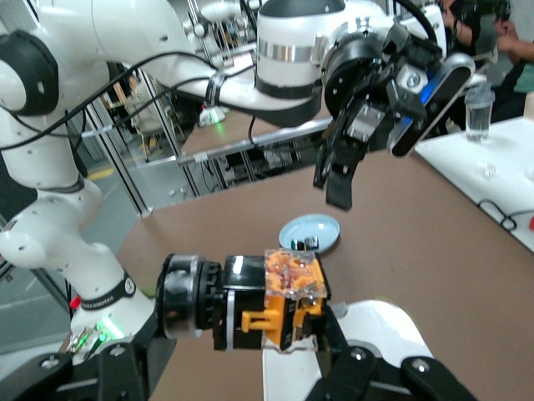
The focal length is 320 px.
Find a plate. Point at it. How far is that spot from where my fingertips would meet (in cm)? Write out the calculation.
Where the fingertips would meet: at (247, 319), depth ≈ 16.4 cm
Plate: at (321, 225), depth ≈ 99.5 cm
Ahead = object depth - fingertip depth = 99.5 - 16.4 = 83.1 cm
Right of the fingertips ≈ 17.3 cm
Down from the fingertips ≈ 1.4 cm
Straight-line distance = √(ahead² + right² + down²) = √(83.1² + 17.3² + 1.4²) = 84.9 cm
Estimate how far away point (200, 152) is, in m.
1.981
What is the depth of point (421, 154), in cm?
123.3
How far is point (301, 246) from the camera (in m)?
0.925
